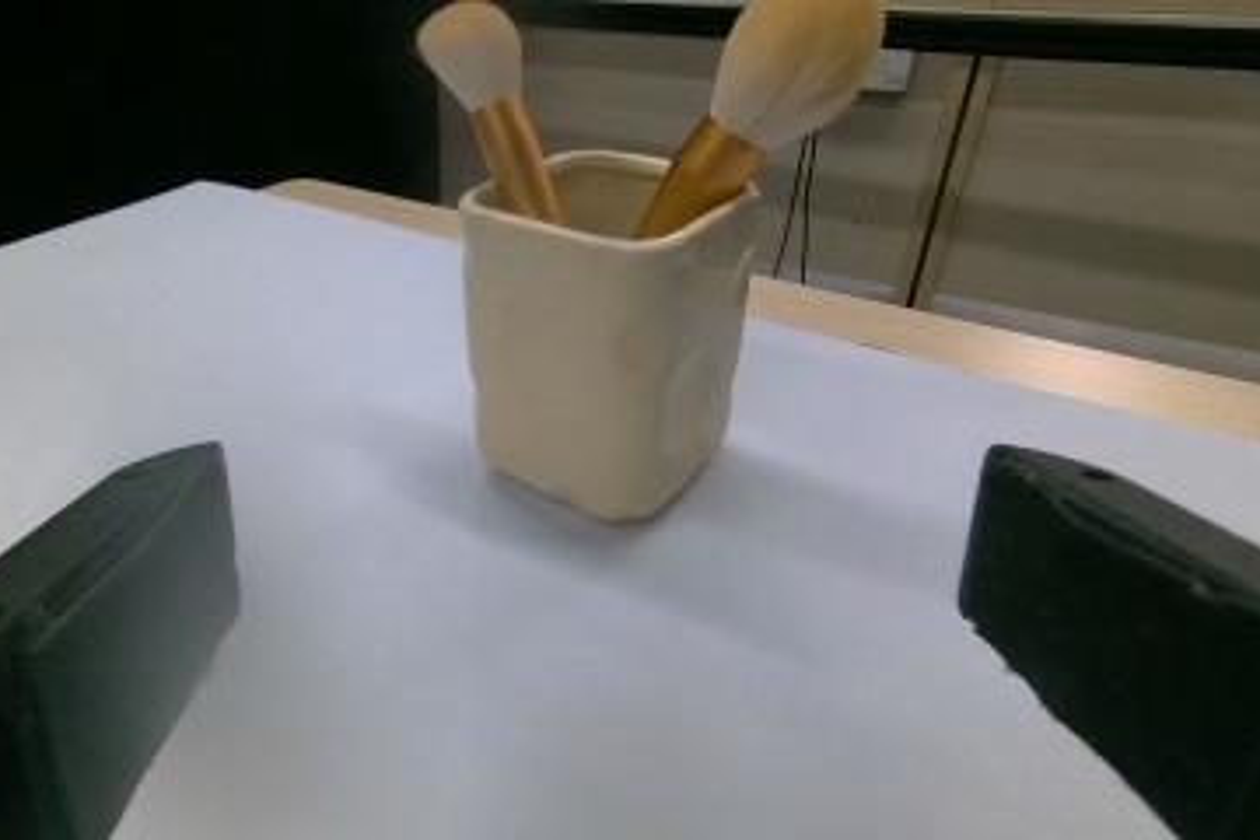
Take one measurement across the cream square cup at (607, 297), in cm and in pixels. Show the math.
True size ≈ 13.8 cm
Edges: (607, 152), (607, 519)
Size in pixels = 519 − 152 = 367 px
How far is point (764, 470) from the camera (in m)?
0.30
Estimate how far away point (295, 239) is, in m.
0.53
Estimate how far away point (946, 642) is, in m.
0.23
